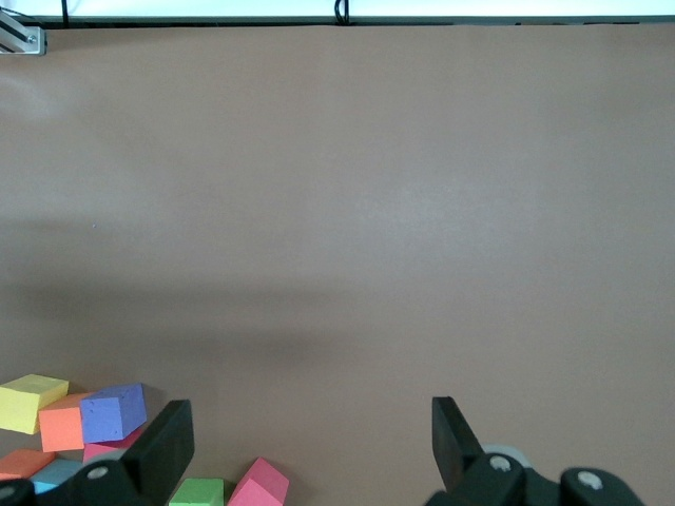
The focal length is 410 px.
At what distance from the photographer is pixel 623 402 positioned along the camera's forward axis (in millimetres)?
590

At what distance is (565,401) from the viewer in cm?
59.5

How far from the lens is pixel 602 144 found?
1.916ft

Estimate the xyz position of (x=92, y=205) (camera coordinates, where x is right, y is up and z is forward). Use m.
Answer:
(-0.384, 0.077, 0.627)

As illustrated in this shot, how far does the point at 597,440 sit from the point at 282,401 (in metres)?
0.469

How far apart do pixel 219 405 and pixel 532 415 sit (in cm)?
46.8

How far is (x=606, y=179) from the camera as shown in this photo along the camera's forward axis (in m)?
0.585

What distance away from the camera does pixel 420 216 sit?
23.61 inches

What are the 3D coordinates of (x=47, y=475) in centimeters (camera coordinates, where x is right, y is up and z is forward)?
(-42.4, -32.2, 58.9)

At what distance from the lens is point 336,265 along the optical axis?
608 mm

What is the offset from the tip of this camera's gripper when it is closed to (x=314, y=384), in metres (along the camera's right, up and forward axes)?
(-0.027, -0.135, 0.449)

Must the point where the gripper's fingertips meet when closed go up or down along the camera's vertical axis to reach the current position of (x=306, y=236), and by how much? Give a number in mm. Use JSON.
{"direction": "up", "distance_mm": 87}

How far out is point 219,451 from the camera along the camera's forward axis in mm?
622

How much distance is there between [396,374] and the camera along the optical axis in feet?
1.989

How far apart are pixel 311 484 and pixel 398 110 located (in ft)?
1.895

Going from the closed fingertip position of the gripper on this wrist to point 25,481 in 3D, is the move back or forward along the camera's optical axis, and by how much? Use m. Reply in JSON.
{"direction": "back", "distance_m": 0.064}

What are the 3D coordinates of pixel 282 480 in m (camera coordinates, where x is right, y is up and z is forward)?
(-0.086, -0.336, 0.604)

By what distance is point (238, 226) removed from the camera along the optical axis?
2.020ft

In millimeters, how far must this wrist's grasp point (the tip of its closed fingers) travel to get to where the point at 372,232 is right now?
454

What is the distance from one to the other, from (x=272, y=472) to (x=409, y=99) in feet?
1.933

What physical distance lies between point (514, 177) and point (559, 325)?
8.89 inches

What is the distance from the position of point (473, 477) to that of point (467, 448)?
0.047ft
